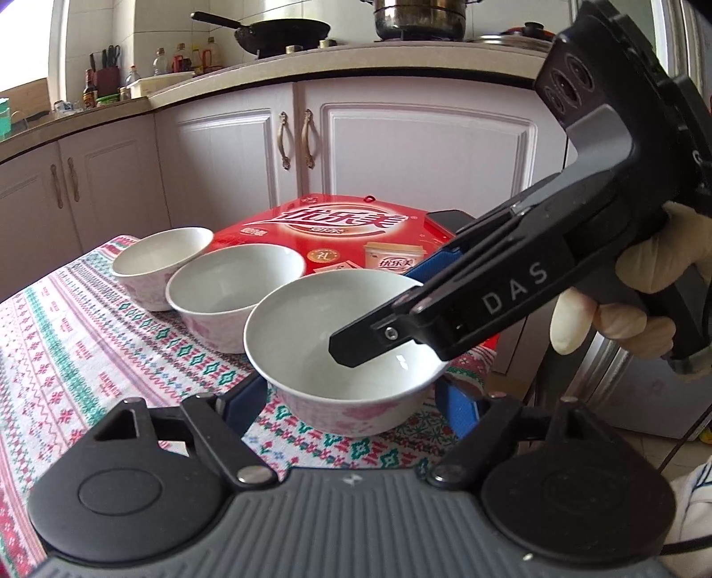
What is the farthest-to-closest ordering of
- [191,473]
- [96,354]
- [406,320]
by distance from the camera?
[96,354] → [406,320] → [191,473]

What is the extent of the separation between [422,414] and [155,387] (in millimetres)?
185

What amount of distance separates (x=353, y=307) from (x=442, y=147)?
1.696ft

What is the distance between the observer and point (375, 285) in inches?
7.90

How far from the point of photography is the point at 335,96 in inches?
24.37

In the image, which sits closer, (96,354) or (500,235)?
(500,235)

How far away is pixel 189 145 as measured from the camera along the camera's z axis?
0.867 m

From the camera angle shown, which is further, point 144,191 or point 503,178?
point 144,191

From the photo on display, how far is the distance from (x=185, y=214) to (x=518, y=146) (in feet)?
3.425

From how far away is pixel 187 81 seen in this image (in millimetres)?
700

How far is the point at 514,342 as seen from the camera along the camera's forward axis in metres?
0.734

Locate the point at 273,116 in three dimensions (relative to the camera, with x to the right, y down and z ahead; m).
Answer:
(-0.190, -0.436, 0.692)

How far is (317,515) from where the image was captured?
0.156 feet

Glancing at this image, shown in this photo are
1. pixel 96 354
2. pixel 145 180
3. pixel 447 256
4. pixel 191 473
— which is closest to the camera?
pixel 191 473

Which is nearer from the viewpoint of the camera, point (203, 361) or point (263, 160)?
point (203, 361)

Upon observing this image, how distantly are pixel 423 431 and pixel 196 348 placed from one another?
0.595 ft

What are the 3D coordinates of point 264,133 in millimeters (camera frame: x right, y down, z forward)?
(-217, -409, 727)

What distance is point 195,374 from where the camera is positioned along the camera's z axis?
219 mm

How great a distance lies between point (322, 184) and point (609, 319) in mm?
717

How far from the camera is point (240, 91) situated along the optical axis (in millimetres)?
689

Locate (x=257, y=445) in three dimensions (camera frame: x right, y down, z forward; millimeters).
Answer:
(-54, 84, 172)

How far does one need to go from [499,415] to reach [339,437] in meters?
0.117

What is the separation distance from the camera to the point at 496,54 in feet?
1.325
